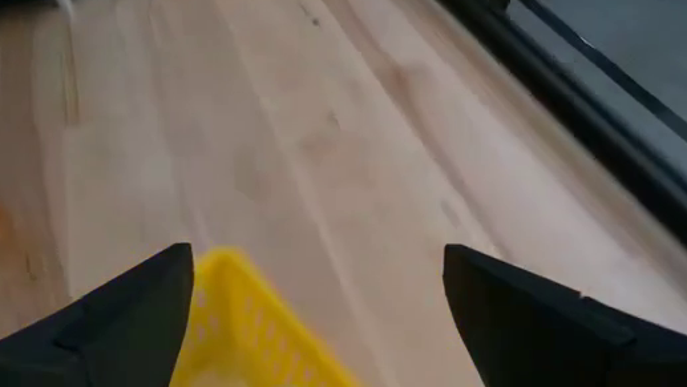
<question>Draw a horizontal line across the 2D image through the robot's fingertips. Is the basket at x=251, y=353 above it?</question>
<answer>no</answer>
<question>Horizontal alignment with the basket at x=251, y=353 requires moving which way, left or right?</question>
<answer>left</answer>
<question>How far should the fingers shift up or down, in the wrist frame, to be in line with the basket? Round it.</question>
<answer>down by 3 inches</answer>
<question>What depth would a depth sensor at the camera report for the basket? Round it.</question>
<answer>8 inches</answer>
